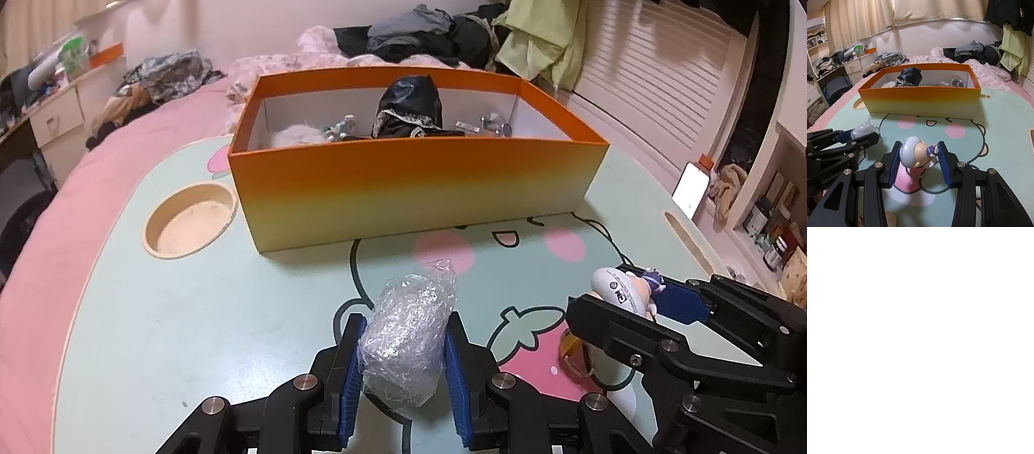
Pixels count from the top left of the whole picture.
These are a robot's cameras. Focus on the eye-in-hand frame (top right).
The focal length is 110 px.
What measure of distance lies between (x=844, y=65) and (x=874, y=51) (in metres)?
0.503

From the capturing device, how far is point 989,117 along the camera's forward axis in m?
0.180

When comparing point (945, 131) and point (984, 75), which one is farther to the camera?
point (984, 75)

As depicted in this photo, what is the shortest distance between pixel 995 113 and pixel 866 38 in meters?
1.847

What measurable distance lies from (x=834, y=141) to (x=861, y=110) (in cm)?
14.7

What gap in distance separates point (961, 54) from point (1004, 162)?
99.1cm

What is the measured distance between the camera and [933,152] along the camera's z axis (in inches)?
3.67

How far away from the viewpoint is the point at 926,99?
174 millimetres

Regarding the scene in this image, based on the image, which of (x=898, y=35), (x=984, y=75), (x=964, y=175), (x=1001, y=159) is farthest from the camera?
(x=898, y=35)

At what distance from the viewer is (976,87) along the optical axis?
0.159m

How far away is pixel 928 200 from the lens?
3.79 inches

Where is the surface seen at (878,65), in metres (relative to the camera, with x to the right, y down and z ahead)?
(-0.562, -0.655, 1.268)

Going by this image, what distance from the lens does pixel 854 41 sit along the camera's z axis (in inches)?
47.67

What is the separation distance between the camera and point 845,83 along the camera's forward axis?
4.542 feet

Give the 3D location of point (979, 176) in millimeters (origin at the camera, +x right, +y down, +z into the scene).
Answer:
(45, 47, 61)

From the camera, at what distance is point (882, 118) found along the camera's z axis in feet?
0.719

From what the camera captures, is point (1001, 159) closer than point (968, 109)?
Yes

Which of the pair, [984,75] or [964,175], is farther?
[984,75]

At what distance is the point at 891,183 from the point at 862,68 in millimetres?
1508

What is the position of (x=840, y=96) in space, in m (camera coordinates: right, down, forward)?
(-1.294, -0.287, 1.375)

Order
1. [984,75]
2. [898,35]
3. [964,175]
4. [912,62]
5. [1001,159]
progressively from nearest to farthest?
[964,175]
[1001,159]
[984,75]
[912,62]
[898,35]

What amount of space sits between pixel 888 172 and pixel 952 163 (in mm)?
49

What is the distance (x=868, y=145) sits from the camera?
125 mm
